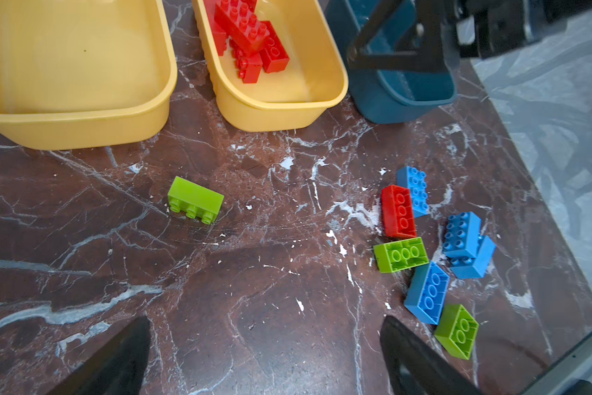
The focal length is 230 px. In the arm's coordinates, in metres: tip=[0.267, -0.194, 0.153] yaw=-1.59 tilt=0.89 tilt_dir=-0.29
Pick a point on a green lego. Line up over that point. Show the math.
Green lego: pixel (193, 199)
Spot straight below the gripper: (214, 312)
Error right in the picture ≈ -0.031 m
Error up in the picture ≈ 0.091 m
Picture right, in the arm's axes = (cos(yaw), sin(yaw)) = (cos(-1.59), sin(-1.59)) = (-0.019, -1.000)
Picture up, in the arm's axes = (-sin(yaw), cos(yaw)) = (1.000, -0.019)
Move = error right * picture right + error up * picture up = -0.031 * (-0.019, -1.000) + 0.091 * (1.000, -0.019) = (0.092, 0.029) m
Target = tip + move = (0.267, -0.194) + (0.092, 0.029) = (0.359, -0.165) m
Distance to move = sqrt(0.092^2 + 0.029^2) = 0.096 m
Lined up before the move (within 0.02 m)? 0.096 >= 0.02, so no
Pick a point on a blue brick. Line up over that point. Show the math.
Blue brick: pixel (426, 296)
Spot straight below the gripper: (214, 312)
Error right in the picture ≈ 0.253 m
Error up in the picture ≈ 0.012 m
Picture right, in the arm's axes = (cos(yaw), sin(yaw)) = (cos(-1.59), sin(-1.59)) = (-0.019, -1.000)
Picture up, in the arm's axes = (-sin(yaw), cos(yaw)) = (1.000, -0.019)
Move = error right * picture right + error up * picture up = 0.253 * (-0.019, -1.000) + 0.012 * (1.000, -0.019) = (0.007, -0.253) m
Target = tip + move = (0.267, -0.194) + (0.007, -0.253) = (0.274, -0.447) m
Distance to move = sqrt(0.007^2 + (-0.253)^2) = 0.253 m
Lined up before the move (within 0.02 m)? 0.253 >= 0.02, so no
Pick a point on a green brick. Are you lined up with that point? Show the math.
Green brick: pixel (403, 254)
Spot straight below the gripper: (214, 312)
Error right in the picture ≈ 0.227 m
Error up in the picture ≈ 0.058 m
Picture right, in the arm's axes = (cos(yaw), sin(yaw)) = (cos(-1.59), sin(-1.59)) = (-0.019, -1.000)
Picture up, in the arm's axes = (-sin(yaw), cos(yaw)) = (1.000, -0.019)
Move = error right * picture right + error up * picture up = 0.227 * (-0.019, -1.000) + 0.058 * (1.000, -0.019) = (0.054, -0.228) m
Target = tip + move = (0.267, -0.194) + (0.054, -0.228) = (0.321, -0.422) m
Distance to move = sqrt(0.054^2 + (-0.228)^2) = 0.234 m
Lined up (within 0.02 m)? 0.234 >= 0.02, so no
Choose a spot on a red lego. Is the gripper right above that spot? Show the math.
Red lego: pixel (396, 196)
Spot straight below the gripper: (214, 312)
Error right in the picture ≈ 0.231 m
Error up in the picture ≈ 0.129 m
Picture right, in the arm's axes = (cos(yaw), sin(yaw)) = (cos(-1.59), sin(-1.59)) = (-0.019, -1.000)
Picture up, in the arm's axes = (-sin(yaw), cos(yaw)) = (1.000, -0.019)
Move = error right * picture right + error up * picture up = 0.231 * (-0.019, -1.000) + 0.129 * (1.000, -0.019) = (0.125, -0.233) m
Target = tip + move = (0.267, -0.194) + (0.125, -0.233) = (0.392, -0.427) m
Distance to move = sqrt(0.125^2 + (-0.233)^2) = 0.264 m
Lined up (within 0.02 m)? 0.264 >= 0.02, so no
